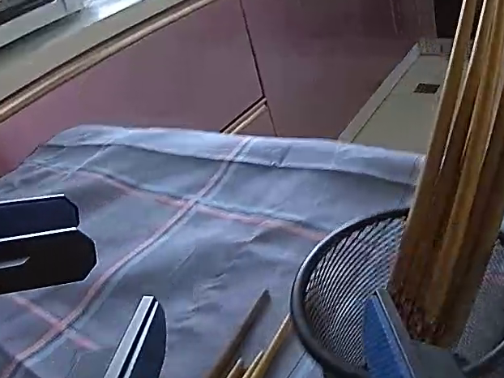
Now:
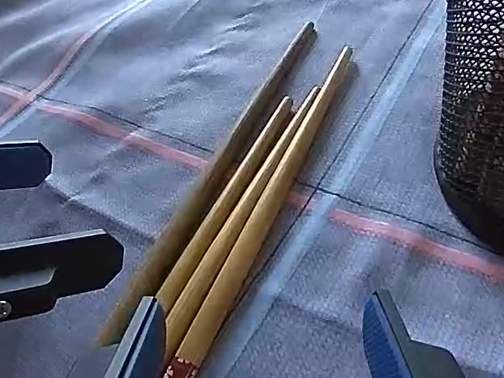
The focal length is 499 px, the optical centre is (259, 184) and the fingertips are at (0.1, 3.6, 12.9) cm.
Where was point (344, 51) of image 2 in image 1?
[287, 318]
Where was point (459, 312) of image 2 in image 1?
out of view
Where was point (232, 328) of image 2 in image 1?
out of view
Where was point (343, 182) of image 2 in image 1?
out of view
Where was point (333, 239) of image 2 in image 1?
out of view
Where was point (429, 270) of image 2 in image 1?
out of view
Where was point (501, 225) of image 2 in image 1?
out of view
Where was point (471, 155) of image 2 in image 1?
out of view
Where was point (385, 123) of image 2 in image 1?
out of view
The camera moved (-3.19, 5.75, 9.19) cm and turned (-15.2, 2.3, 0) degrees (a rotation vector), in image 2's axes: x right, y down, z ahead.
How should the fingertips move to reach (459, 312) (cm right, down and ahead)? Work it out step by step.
In image 1: out of view, so can't triangulate
Depth ≈ 12.3 cm
Right of the camera ≈ 5.4 cm
Down from the camera ≈ 3.4 cm
Offset = (right, down, depth) - fingertips = (5.4, 3.4, 12.3) - (0.1, 3.6, 12.9) = (5.3, -0.2, -0.6) cm
Between the fingers? no
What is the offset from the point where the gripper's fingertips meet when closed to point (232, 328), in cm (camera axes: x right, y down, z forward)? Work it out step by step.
In image 1: out of view, so can't triangulate
Depth ≈ 13.6 cm
Right of the camera = (x - centre x) · depth / focal length = (232 - 259) · 13.6 / 499 = -0.7 cm
Down from the camera = (y - centre y) · depth / focal length = (328 - 184) · 13.6 / 499 = 3.9 cm
Offset = (right, down, depth) - fingertips = (-0.7, 3.9, 13.6) - (0.1, 3.6, 12.9) = (-0.8, 0.3, 0.7) cm
Between the fingers? maybe
